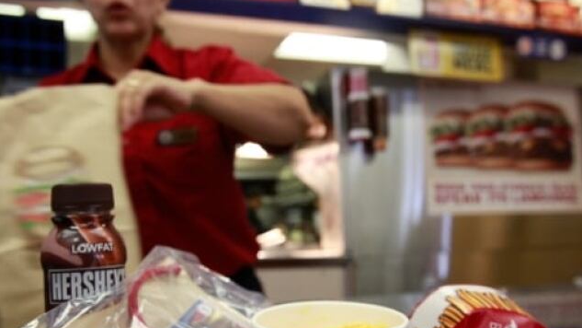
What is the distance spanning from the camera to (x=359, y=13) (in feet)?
6.80

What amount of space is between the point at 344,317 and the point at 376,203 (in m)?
1.87

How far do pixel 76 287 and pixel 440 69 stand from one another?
77.1 inches

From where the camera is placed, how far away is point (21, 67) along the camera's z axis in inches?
78.3

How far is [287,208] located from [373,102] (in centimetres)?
59

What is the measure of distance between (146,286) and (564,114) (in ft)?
8.48

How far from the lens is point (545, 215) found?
260cm

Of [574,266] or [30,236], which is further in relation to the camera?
[574,266]

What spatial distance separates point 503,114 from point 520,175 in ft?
0.93

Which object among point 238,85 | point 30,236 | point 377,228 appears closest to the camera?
point 30,236

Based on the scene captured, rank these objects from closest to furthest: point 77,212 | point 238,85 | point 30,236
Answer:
point 77,212
point 30,236
point 238,85

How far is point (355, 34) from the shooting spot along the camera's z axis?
7.32 ft

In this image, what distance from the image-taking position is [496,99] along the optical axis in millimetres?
2593

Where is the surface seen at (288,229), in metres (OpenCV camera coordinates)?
(-0.01, 0.29, 2.49)

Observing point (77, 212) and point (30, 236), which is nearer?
point (77, 212)

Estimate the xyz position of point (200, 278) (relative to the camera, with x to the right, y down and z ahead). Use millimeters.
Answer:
(-100, 127, 635)

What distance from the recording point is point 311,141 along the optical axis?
2482 mm

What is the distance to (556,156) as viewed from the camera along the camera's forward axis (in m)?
2.63

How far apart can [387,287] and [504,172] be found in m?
0.76

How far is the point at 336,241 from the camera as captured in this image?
2338 mm

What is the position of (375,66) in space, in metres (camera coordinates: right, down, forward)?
(0.40, -0.45, 2.67)

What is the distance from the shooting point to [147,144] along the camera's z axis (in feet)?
3.27

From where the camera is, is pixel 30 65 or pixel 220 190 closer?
pixel 220 190
